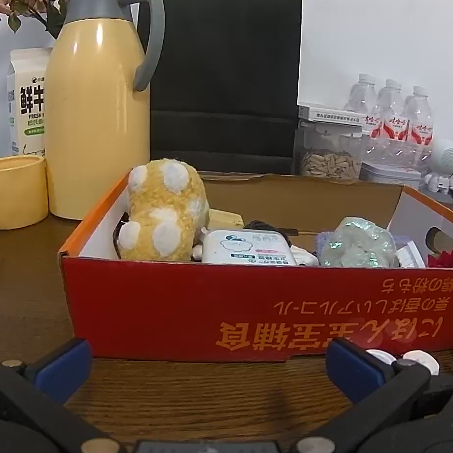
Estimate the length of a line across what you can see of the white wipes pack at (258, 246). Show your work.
Real span ≈ 6.0 cm
Opposite edges: (202, 245), (290, 248)
Apparent span = √((290 - 202)² + (248 - 245)²) = 88 px
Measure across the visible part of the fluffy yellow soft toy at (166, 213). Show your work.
Real span ≈ 7.0 cm
Opposite edges: (127, 205), (209, 222)
Apparent span = √((209 - 127)² + (222 - 205)²) = 84 px
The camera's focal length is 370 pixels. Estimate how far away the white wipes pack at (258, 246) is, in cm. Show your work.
Distance from the camera = focal length · real span / apparent span = 370 · 6.0 / 88 = 25.2 cm
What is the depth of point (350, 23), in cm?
57.5
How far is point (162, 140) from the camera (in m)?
0.551
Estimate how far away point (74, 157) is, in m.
0.406
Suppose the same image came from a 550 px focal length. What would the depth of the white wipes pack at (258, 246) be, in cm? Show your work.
Distance from the camera = focal length · real span / apparent span = 550 · 6.0 / 88 = 37.5 cm
